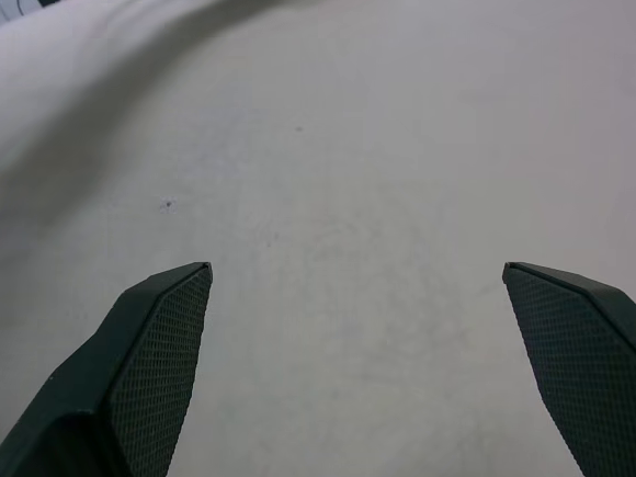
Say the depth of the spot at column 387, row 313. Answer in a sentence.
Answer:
The spot at column 387, row 313 appears at a camera distance of 184 millimetres.
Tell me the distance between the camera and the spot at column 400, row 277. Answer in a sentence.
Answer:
The distance between the camera and the spot at column 400, row 277 comes out to 194 millimetres.
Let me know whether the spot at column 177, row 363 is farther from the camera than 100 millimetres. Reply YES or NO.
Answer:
NO.
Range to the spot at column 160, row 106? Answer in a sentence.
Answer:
The depth of the spot at column 160, row 106 is 303 millimetres.
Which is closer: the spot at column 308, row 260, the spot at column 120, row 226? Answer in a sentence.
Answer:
Weighing the spot at column 308, row 260 against the spot at column 120, row 226 for camera distance, the nearer is the spot at column 308, row 260.
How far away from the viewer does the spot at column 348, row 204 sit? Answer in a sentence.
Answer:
From the viewpoint of this photo, the spot at column 348, row 204 is 222 millimetres away.
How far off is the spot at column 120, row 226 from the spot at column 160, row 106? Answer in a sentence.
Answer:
From the spot at column 160, row 106 to the spot at column 120, row 226 it is 107 millimetres.
